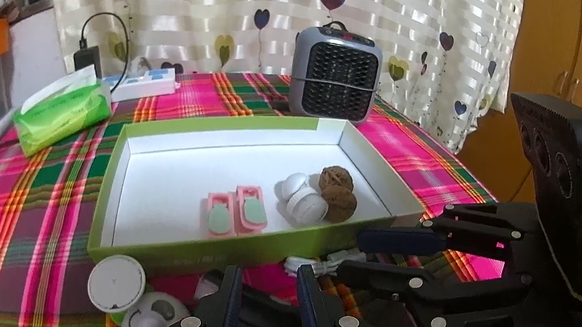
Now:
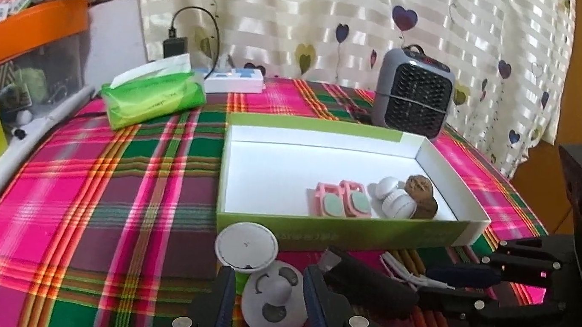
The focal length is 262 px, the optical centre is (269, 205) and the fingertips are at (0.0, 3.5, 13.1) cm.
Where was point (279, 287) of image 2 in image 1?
[146, 325]
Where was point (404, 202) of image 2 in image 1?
[310, 203]
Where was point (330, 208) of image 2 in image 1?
[214, 225]
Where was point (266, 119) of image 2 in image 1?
[166, 125]
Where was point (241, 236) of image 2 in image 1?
[110, 273]
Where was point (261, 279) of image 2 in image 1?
[133, 316]
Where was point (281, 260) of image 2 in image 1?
[159, 291]
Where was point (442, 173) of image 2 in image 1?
[367, 158]
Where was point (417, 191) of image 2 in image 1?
[331, 186]
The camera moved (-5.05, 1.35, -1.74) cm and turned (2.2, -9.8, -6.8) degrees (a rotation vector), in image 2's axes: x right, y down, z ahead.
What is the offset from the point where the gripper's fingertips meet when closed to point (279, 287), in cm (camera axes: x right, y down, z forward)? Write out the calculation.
In image 1: (146, 325)
Lens distortion: too large to triangulate
Depth ~ 13.4 cm
Right of the camera = (x - centre x) * depth / focal length = (279 - 269) * 13.4 / 262 = 0.5 cm
Down from the camera = (y - centre y) * depth / focal length = (287 - 205) * 13.4 / 262 = 4.2 cm
From the fingertips = (right, down, depth) - fingertips = (0.5, 4.2, 13.4) - (0.0, 3.5, 13.1) = (0.5, 0.7, 0.3) cm
If I closed now, would that point be between the fingertips? yes
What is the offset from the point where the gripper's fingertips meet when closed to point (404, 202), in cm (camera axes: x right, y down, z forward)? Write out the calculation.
In image 1: (310, 203)
Lens distortion: too large to triangulate
Depth ~ 19.5 cm
Right of the camera ~ 11.1 cm
Down from the camera ~ -0.3 cm
From the fingertips = (right, down, depth) - fingertips = (11.1, -0.3, 19.5) - (0.0, 3.5, 13.1) = (11.1, -3.8, 6.4) cm
If I closed now, would that point be between the fingertips? no
